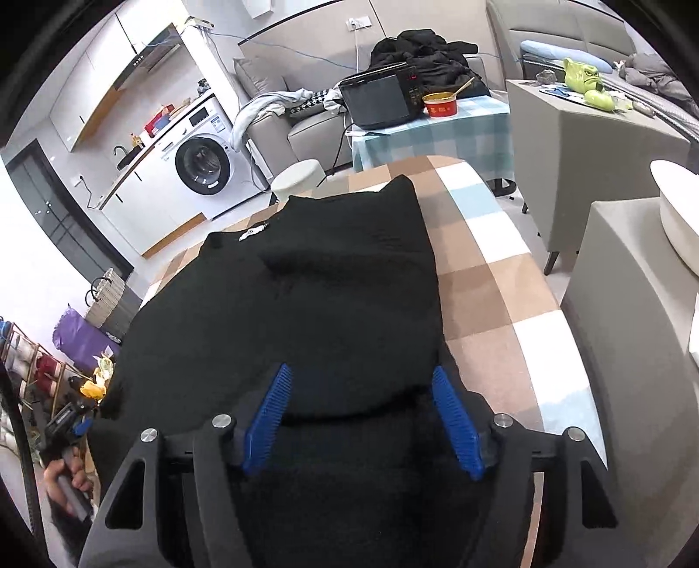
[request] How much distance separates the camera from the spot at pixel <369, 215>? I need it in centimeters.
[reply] 27.3 cm
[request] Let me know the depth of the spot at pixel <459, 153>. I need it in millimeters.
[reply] 774 mm
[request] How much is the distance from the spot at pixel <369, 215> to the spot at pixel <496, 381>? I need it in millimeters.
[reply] 203 mm
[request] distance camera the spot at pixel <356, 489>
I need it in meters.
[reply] 0.132 m
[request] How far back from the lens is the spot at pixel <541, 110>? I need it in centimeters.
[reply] 35.7 cm
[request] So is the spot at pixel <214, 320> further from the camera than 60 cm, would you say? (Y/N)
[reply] N
